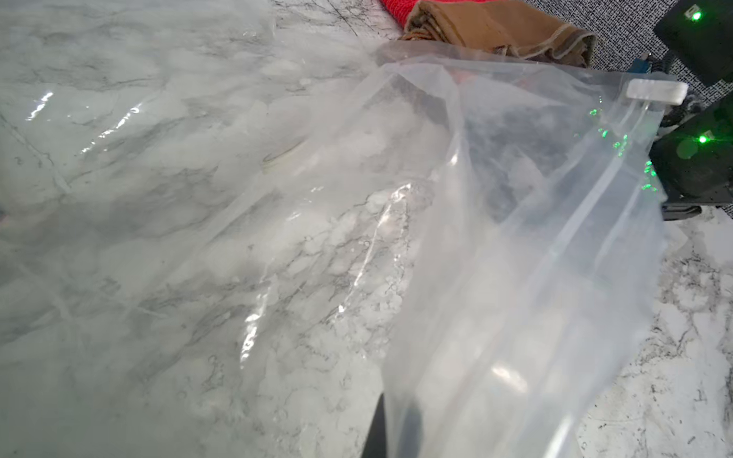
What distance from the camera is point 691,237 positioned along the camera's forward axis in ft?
1.343

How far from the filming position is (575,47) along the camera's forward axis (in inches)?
16.74

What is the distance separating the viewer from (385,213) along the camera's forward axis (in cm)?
30.1

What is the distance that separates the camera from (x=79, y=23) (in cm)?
31.5

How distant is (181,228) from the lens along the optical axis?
0.250 meters

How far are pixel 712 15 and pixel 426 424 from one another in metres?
0.306

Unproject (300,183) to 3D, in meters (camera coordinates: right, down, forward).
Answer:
(-0.053, -0.035, 0.292)

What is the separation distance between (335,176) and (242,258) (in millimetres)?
101

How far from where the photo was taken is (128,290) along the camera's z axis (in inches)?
8.83

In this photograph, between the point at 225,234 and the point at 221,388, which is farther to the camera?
the point at 225,234

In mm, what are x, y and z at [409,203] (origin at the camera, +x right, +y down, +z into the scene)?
(40, -22, 313)

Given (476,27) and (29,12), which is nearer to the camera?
(29,12)

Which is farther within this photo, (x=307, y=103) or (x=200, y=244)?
(x=307, y=103)

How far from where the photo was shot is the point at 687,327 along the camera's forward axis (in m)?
0.338

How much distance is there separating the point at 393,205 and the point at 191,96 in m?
0.197

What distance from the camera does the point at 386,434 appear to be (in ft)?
0.267

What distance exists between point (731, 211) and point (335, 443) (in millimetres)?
662
